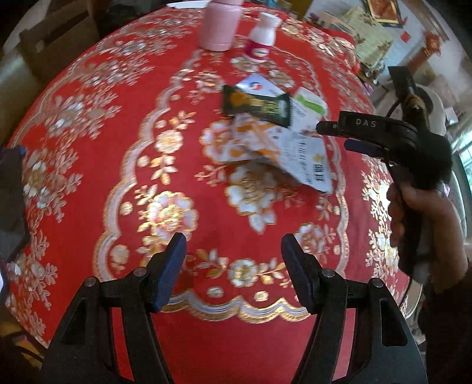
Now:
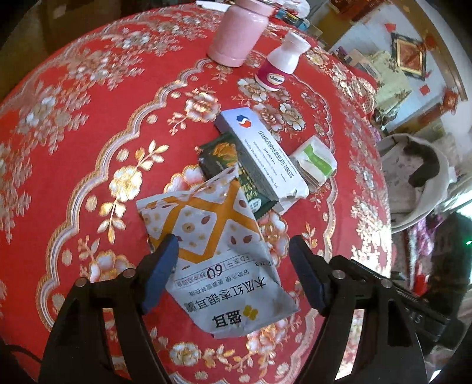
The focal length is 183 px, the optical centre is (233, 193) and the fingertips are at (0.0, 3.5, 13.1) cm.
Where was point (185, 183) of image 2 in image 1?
[215, 133]
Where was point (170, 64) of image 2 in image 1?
[172, 58]
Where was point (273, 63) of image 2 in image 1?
[255, 40]
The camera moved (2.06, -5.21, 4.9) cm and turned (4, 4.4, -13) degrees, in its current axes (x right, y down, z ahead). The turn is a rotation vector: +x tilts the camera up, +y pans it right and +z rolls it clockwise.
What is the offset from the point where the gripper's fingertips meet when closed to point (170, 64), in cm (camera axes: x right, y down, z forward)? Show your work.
In image 1: (172, 58)
Lens distortion: too large to triangulate
Depth ≈ 20.8 cm
Right of the camera ≈ -9.3 cm
Down from the camera ≈ -19.1 cm
Offset = (right, down, depth) - fingertips = (-9.3, -19.1, 20.8) - (0.0, 3.5, 13.1) = (-9.3, -22.6, 7.7) cm
If I closed now, would that point be between the fingertips? no
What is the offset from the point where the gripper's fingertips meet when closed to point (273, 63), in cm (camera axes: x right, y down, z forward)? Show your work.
In image 1: (255, 40)
Lens distortion: too large to triangulate
Depth ≈ 22.6 cm
Right of the camera ≈ 6.3 cm
Down from the camera ≈ -20.3 cm
Offset = (right, down, depth) - fingertips = (6.3, -20.3, 22.6) - (0.0, 3.5, 13.1) = (6.3, -23.8, 9.5) cm
If I closed now, would that point be between the fingertips? no
